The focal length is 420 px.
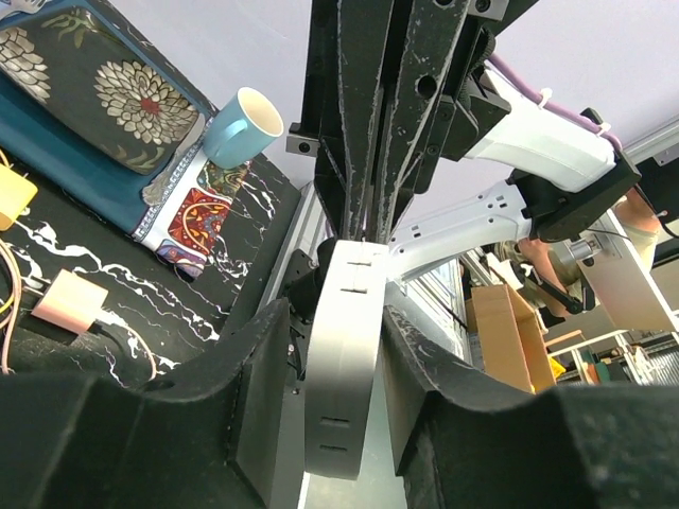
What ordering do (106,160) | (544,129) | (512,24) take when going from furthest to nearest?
(512,24) → (106,160) → (544,129)

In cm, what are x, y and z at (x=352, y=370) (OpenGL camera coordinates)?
(0.4, -3.4, -12.4)

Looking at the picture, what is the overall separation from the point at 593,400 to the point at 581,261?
3.543 ft

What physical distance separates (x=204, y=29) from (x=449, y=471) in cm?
76.8

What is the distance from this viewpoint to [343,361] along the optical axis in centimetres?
12.5

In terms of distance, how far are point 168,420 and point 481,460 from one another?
0.134ft

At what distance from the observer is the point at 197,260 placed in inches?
19.33

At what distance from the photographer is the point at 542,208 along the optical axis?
466mm

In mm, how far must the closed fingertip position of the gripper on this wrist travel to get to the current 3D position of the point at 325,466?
51

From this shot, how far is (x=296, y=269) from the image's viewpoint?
632 millimetres

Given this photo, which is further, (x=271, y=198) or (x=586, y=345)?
(x=586, y=345)

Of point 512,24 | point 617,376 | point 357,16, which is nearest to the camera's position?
point 357,16

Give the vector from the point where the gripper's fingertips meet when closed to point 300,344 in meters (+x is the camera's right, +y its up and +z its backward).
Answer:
(-0.053, -0.097, -0.412)

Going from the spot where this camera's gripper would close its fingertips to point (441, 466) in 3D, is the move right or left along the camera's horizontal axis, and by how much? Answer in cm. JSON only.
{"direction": "right", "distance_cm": 1.8}

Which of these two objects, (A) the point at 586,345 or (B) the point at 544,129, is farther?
(A) the point at 586,345

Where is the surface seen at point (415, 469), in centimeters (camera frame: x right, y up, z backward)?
(1.5, -4.4, -8.5)

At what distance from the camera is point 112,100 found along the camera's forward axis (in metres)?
0.509

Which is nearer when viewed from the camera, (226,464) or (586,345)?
(226,464)

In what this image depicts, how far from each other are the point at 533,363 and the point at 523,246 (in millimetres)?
471

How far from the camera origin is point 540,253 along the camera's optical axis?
1.407 m

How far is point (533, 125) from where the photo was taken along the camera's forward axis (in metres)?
0.351

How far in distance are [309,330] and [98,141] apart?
34.9 centimetres

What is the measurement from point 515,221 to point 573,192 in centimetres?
6.6

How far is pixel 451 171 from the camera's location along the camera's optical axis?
82.9cm

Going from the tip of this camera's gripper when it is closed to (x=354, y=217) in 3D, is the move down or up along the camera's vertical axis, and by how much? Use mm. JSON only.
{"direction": "up", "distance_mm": 35}

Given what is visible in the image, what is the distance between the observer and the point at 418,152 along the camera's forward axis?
20.0cm

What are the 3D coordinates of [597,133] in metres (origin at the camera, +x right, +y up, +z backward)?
(0.247, 0.121, -0.394)
